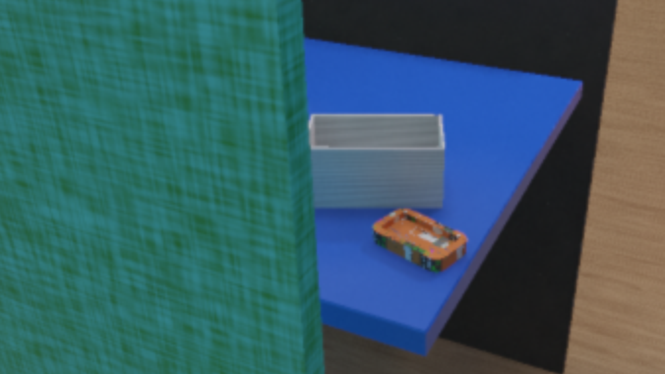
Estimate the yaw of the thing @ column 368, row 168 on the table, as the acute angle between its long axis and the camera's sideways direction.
about 5 deg

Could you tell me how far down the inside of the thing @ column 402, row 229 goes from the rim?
about 0.8 centimeters

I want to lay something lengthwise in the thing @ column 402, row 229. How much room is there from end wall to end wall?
about 7.7 centimeters

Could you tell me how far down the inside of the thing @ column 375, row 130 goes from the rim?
about 7.3 centimeters

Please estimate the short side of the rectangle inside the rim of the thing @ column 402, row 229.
about 3.9 centimeters

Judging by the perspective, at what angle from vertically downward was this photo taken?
about 60 deg

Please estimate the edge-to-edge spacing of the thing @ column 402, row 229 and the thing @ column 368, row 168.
about 2.8 centimeters

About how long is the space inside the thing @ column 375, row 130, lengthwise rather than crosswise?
about 15.0 centimeters

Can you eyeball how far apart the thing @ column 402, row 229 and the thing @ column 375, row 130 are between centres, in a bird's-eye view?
about 12.8 centimeters

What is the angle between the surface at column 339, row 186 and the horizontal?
about 90 deg

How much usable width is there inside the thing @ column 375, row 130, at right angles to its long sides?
about 8.4 centimeters

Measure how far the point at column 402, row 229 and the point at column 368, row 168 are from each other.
about 8.0 centimeters

